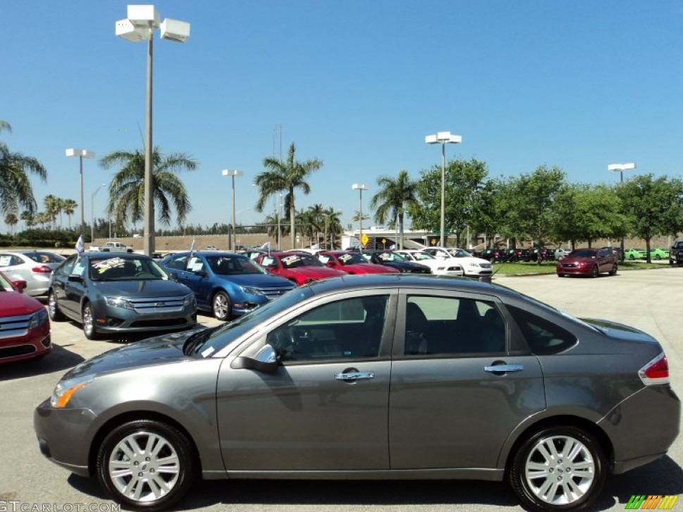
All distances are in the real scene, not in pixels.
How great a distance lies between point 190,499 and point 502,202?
3843 centimetres

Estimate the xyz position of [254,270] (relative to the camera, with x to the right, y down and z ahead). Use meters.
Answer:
(-2.05, 0.35, 12.88)

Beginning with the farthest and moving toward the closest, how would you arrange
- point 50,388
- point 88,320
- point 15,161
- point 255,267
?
point 15,161 → point 255,267 → point 88,320 → point 50,388

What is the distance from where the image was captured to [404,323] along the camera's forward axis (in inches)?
144

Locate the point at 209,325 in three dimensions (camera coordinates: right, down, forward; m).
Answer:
(-2.76, 1.45, 11.37)

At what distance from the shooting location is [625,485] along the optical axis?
405 centimetres

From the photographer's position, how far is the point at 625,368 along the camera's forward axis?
3.64m

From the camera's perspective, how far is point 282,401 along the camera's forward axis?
3.45 m

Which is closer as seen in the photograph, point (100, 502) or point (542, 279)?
point (100, 502)

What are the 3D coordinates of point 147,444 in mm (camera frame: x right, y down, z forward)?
(-1249, 1211, 3498)

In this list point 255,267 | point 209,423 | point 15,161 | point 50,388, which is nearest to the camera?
point 209,423

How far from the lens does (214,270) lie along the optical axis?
12.6 m

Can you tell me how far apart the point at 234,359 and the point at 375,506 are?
4.49 ft

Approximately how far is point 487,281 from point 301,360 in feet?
5.44

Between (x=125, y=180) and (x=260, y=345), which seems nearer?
(x=260, y=345)

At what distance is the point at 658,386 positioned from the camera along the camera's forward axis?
12.0 ft

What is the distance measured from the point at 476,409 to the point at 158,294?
23.0 feet

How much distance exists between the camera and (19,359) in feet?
22.1

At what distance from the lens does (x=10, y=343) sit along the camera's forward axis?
21.6 feet

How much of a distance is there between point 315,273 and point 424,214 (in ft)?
85.8

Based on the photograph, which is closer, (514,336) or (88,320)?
(514,336)

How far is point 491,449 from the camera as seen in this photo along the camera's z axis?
3.53m

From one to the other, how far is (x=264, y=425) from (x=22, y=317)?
4825 millimetres
